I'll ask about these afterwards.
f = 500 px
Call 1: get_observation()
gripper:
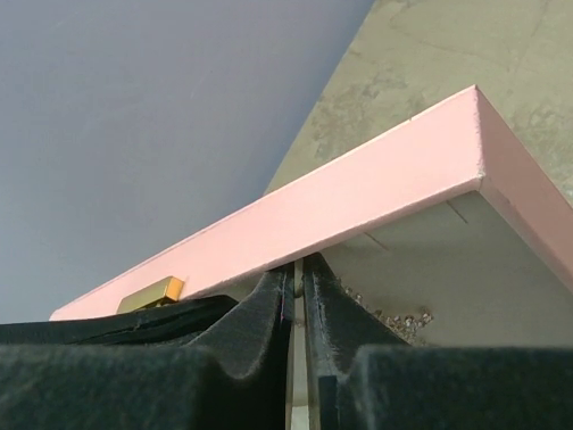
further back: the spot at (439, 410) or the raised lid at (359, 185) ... the raised lid at (359, 185)
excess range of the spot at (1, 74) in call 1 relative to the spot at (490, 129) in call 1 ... 35.2 cm
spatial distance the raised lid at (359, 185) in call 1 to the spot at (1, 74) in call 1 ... 45.3 cm
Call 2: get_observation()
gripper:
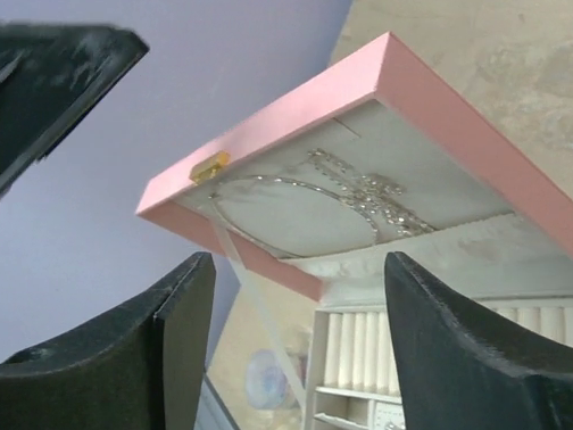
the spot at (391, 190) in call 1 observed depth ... 10.5 cm
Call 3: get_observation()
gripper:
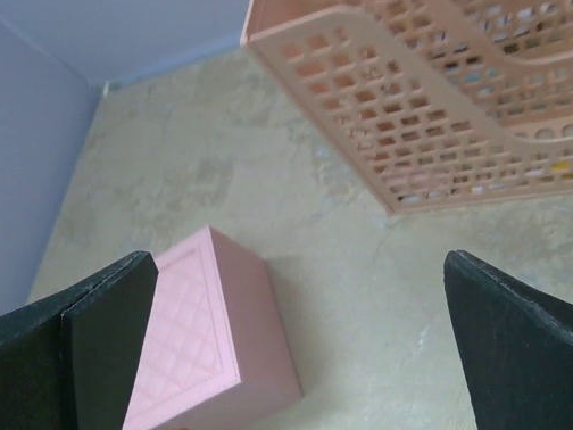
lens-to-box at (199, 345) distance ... 45.6 cm
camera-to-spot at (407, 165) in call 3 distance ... 44.4 cm
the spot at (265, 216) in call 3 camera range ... 62.5 cm
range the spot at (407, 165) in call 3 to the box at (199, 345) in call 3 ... 25.0 cm
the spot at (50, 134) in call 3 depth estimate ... 93.2 cm
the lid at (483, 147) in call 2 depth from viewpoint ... 19.1 cm
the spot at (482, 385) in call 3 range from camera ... 11.8 cm
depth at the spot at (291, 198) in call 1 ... 13.5 cm
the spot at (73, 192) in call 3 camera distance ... 89.6 cm
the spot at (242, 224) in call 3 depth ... 64.1 cm
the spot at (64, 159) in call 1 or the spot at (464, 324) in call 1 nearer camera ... the spot at (464, 324) in call 1
